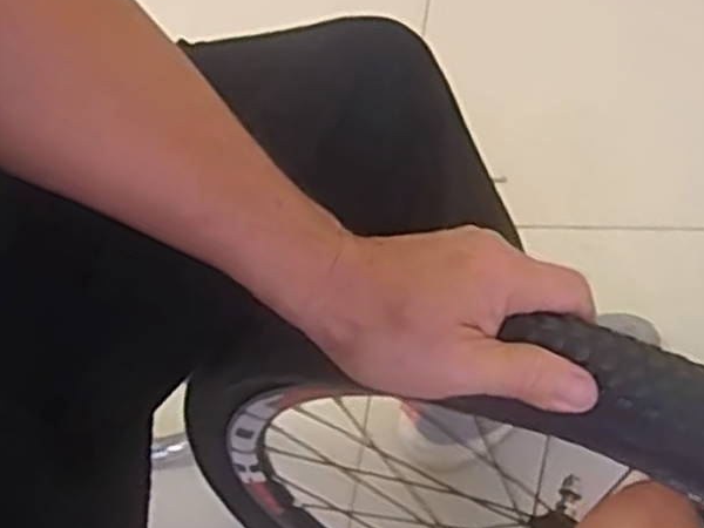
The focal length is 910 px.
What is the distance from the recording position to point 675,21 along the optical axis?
1434mm

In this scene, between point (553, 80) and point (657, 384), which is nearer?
point (657, 384)

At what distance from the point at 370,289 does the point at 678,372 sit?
0.461ft

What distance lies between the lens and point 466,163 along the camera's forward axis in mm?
679

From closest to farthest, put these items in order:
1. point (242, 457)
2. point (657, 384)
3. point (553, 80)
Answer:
point (657, 384) → point (242, 457) → point (553, 80)

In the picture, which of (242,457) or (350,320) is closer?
(350,320)

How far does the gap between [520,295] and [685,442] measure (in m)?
0.096

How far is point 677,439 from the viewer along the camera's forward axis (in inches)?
15.26

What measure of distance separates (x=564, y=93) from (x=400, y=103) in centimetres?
106.2

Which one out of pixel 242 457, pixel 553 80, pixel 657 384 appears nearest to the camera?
pixel 657 384

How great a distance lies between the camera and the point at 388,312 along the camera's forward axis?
39.4cm

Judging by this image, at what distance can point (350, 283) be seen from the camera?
403 millimetres

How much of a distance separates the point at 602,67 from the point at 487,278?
1.267 m

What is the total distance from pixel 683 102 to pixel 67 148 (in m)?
1.260

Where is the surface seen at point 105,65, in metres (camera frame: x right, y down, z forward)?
(-0.094, -0.078, 0.365)

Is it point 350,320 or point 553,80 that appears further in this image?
point 553,80

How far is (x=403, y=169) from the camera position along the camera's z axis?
2.060 ft

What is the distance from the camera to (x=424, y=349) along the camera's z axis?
393mm

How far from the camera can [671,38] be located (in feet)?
4.725

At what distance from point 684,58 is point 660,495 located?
1.178 m

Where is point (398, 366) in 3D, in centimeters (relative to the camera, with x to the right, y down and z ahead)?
(2.1, 4.4, 39.8)

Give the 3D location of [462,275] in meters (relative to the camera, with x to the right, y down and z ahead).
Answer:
(0.049, 0.005, 0.394)

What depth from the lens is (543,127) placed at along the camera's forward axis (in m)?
1.622
